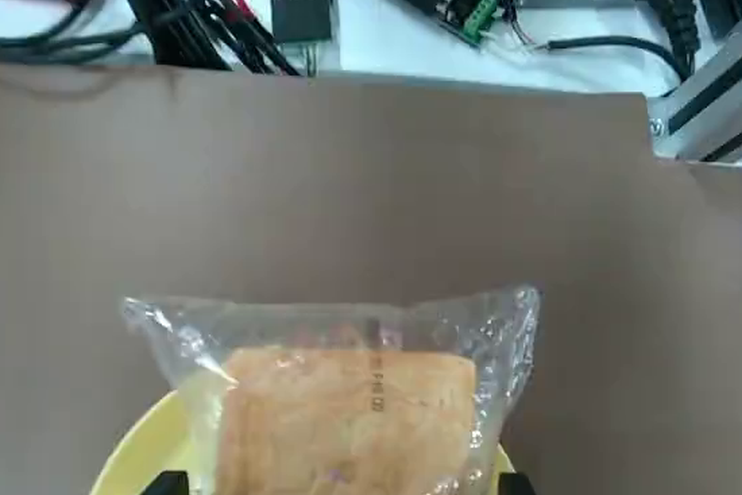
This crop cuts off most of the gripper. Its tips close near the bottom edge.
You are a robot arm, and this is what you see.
Lateral shift needed to align the end effector with the yellow plate at <154, 447>?
A: left: 8 centimetres B: right: 8 centimetres
-> A
what is distance of the yellow plate at <154, 447> to the camera
A: 22 centimetres B: 65 centimetres C: 113 centimetres D: 37 centimetres
-> A
